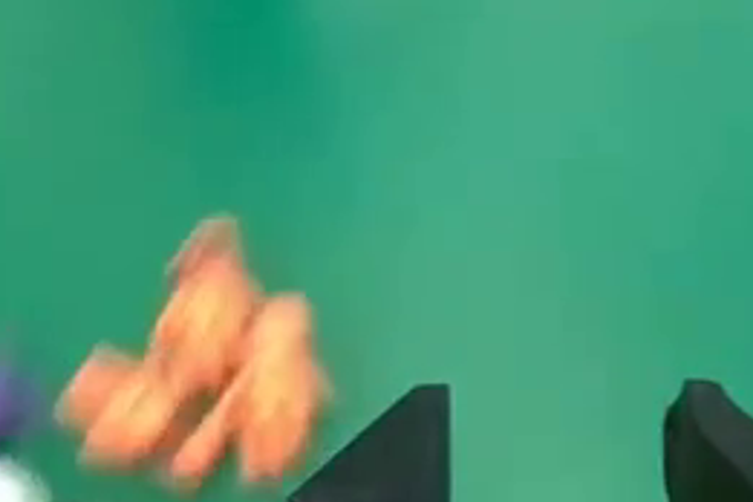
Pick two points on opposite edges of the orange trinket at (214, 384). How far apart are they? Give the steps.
Real span ≈ 5.3 cm
Endpoints: (144, 468), (292, 292)
Span in pixels = √((292 - 144)² + (468 - 292)²) = 230 px
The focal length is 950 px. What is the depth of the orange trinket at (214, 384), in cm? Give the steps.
Distance = focal length · real span / span in pixels = 950 · 5.3 / 230 = 21.9 cm
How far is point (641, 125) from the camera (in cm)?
26.7
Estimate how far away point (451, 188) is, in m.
0.249
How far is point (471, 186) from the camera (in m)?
0.250
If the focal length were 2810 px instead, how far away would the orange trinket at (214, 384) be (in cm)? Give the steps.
Distance = focal length · real span / span in pixels = 2810 · 5.3 / 230 = 64.8 cm
